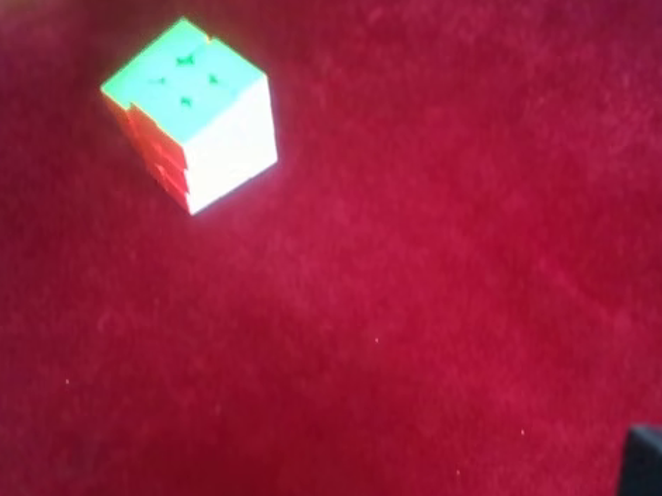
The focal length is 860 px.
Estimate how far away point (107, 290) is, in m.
0.41
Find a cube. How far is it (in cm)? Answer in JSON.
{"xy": [190, 103], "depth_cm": 39.5}
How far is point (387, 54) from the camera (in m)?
0.49
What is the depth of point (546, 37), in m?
0.49
